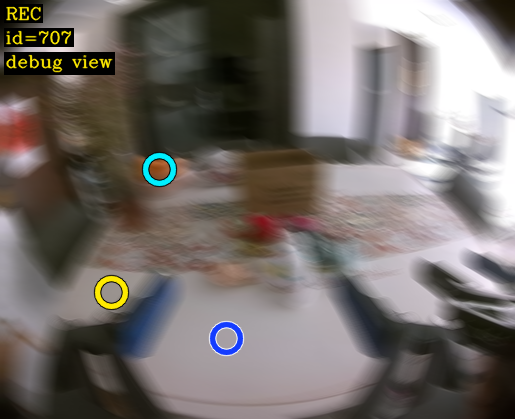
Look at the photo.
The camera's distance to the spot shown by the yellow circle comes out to 357 millimetres.
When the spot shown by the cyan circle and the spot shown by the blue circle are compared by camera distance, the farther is the spot shown by the cyan circle.
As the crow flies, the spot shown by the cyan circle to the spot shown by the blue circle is 621 millimetres.
